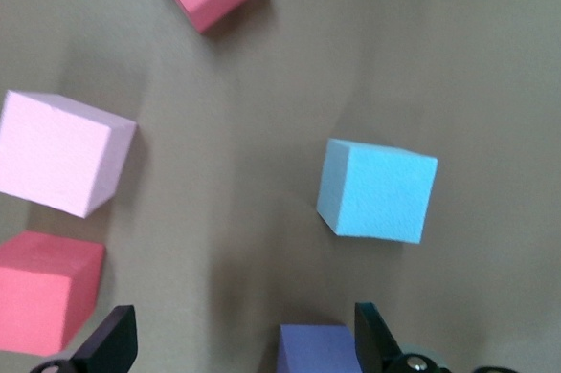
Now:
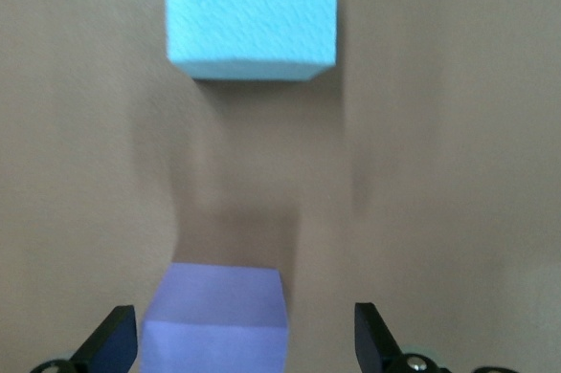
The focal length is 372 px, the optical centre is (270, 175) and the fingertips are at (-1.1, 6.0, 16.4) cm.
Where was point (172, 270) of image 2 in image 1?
[284, 329]
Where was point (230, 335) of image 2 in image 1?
out of view
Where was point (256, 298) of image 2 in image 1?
[342, 350]
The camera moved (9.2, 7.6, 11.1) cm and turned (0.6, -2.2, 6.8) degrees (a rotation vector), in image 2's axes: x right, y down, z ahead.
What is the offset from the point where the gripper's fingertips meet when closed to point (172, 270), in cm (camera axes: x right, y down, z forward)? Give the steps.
Same point in image 1: (284, 329)
Lens distortion: small
With the camera's turn undone = (284, 329) rotated by (-0.6, 2.2, -6.8) degrees = (317, 330)
Disparity in x = 317 − 172 = 145 px
Pixels from centre = 317 − 270 = 47 px
Depth = (focal length × move right − pixels from centre × move ahead) ÷ disparity = (372 × 9.2 − 47 × 11.1) ÷ 145 = (3422.4 − 521.7) ÷ 145 = 2900.7 ÷ 145 = 20.0 cm
Right of the camera = (x − centre x) × depth ÷ focal length = (172 − 270) × 20.0 ÷ 372 = -5.3 cm
Down from the camera = (y − centre y) × depth ÷ focal length = (270 − 175) × 20.0 ÷ 372 = 5.1 cm
Offset = (right, down, depth) − fingertips = (-5.3, 5.1, 20.0) − (-1.1, 6.0, 16.4) = (-4.2, -0.9, 3.6) cm
Between the fingers? no
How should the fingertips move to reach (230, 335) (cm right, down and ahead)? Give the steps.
Same point in image 1: out of view, so can't triangulate
Estimated depth ≈ 14.0 cm
Right of the camera = (x − centre x) × depth ÷ focal length = (230 − 270) × 14.0 ÷ 372 = -1.5 cm
Down from the camera = (y − centre y) × depth ÷ focal length = (335 − 175) × 14.0 ÷ 372 = 6.0 cm
Offset = (right, down, depth) − fingertips = (-1.5, 6.0, 14.0) − (-1.1, 6.0, 16.4) = (-0.4, 0.0, -2.4) cm
Between the fingers? yes
